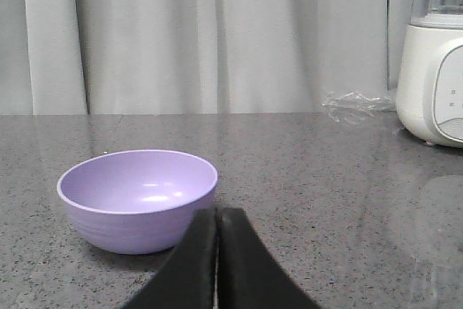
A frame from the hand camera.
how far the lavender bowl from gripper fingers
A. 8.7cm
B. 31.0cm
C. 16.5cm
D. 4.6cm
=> B
